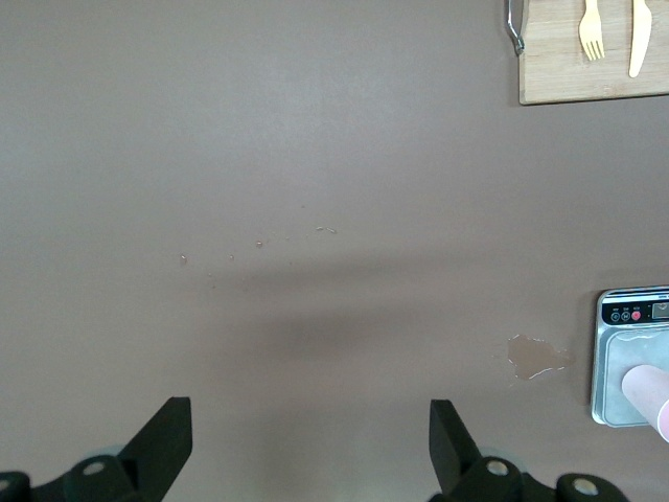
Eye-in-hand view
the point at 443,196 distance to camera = 53.9 cm
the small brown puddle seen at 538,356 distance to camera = 58.5 cm
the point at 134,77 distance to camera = 50.1 cm
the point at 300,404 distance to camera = 59.0 cm
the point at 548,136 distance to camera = 52.7 cm
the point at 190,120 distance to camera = 51.2 cm
